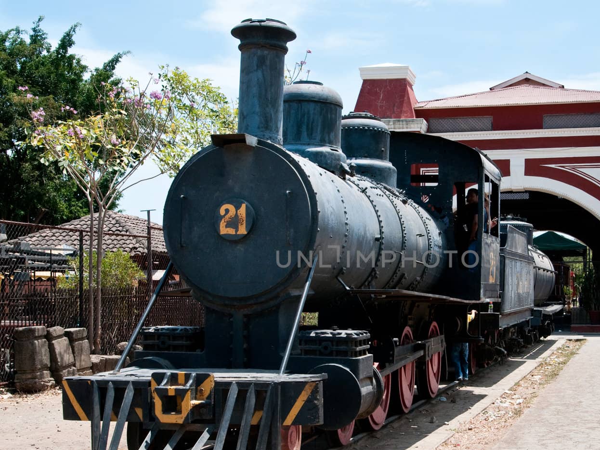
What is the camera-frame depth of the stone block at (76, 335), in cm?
1050.8
